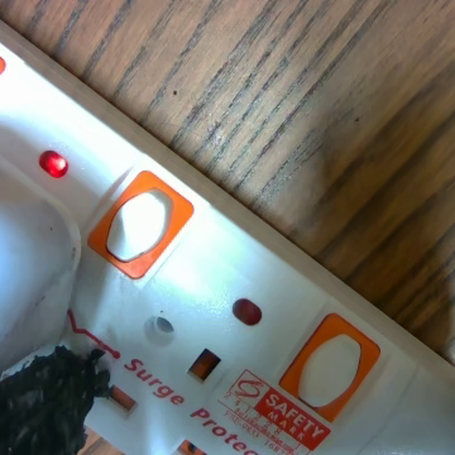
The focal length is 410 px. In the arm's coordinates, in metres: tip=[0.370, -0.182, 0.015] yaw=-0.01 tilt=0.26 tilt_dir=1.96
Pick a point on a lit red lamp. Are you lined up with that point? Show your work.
Lit red lamp: pixel (52, 163)
Spot straight below the gripper: (289, 376)
Gap right in the picture: about -0.054 m
Gap up in the picture: about 0.048 m
Picture right, in the arm's axes = (cos(yaw), sin(yaw)) = (cos(-0.01), sin(-0.01)) = (1.000, -0.010)
Picture up, in the arm's axes = (-sin(yaw), cos(yaw)) = (0.010, 1.000)
Move = gap right * picture right + gap up * picture up = -0.054 * (1.000, -0.010) + 0.048 * (0.010, 1.000) = (-0.054, 0.049) m
Target = tip + move = (0.370, -0.182) + (-0.054, 0.049) = (0.316, -0.133) m
Distance to move = sqrt((-0.054)^2 + 0.049^2) = 0.073 m
Lined up (within 0.02 m)? 0.073 >= 0.02, so no
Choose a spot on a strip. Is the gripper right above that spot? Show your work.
Strip: pixel (205, 303)
Spot straight below the gripper: (289, 376)
Gap right in the picture: about -0.020 m
Gap up in the picture: about 0.017 m
Picture right, in the arm's axes = (cos(yaw), sin(yaw)) = (cos(-0.01), sin(-0.01)) = (1.000, -0.010)
Picture up, in the arm's axes = (-sin(yaw), cos(yaw)) = (0.010, 1.000)
Move = gap right * picture right + gap up * picture up = -0.020 * (1.000, -0.010) + 0.017 * (0.010, 1.000) = (-0.020, 0.017) m
Target = tip + move = (0.370, -0.182) + (-0.020, 0.017) = (0.350, -0.165) m
Distance to move = sqrt((-0.020)^2 + 0.017^2) = 0.026 m
Lined up (within 0.02 m)? 0.026 >= 0.02, so no
